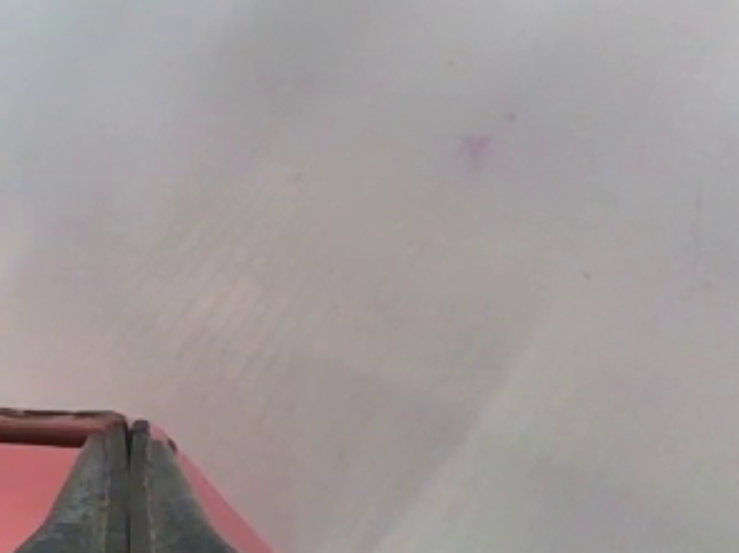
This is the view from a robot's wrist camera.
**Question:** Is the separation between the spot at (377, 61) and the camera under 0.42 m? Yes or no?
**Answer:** Yes.

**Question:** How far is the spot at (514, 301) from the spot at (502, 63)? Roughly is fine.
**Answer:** 0.07 m.

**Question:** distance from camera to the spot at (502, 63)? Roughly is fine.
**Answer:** 0.29 m.

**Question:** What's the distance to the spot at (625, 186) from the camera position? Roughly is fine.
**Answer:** 0.27 m.

